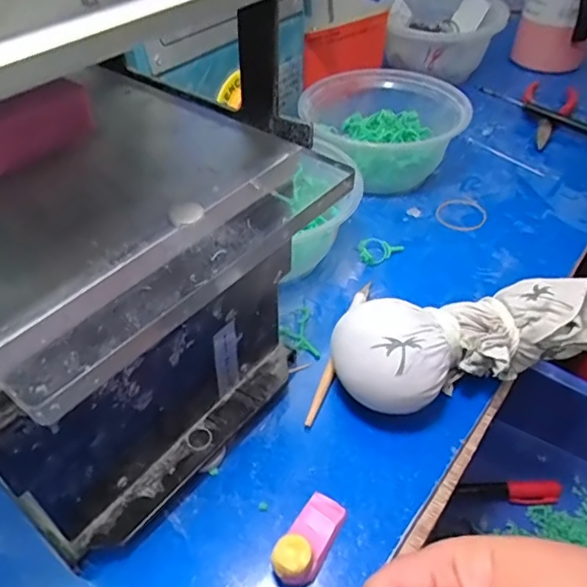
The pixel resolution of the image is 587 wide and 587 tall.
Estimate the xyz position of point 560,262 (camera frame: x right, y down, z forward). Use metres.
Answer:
(0.197, -0.022, 0.401)

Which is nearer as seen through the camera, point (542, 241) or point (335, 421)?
point (335, 421)

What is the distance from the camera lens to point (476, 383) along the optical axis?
1.001ft

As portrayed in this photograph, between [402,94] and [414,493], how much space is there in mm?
352

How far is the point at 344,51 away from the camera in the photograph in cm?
54.0

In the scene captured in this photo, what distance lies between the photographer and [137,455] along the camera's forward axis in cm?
24.5

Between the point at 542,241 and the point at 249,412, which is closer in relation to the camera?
the point at 249,412

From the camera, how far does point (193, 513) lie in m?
0.258

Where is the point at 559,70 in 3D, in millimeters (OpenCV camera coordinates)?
(312, -262, 641)

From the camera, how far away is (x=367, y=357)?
27.5 cm

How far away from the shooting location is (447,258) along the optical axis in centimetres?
39.4

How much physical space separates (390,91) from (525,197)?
5.90 inches

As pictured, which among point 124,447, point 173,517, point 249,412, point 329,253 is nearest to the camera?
point 124,447

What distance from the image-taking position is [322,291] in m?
0.369

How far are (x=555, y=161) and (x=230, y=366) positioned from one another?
380mm

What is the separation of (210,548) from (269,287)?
12.8cm

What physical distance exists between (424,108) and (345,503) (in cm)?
35.5

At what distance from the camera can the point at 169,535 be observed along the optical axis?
25.0 cm

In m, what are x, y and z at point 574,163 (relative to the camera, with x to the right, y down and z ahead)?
(0.251, -0.116, 0.488)

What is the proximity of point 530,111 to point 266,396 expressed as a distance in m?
0.419

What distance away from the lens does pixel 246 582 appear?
0.780 feet

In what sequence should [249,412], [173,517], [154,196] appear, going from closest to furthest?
[154,196]
[173,517]
[249,412]

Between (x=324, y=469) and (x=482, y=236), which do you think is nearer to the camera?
(x=324, y=469)
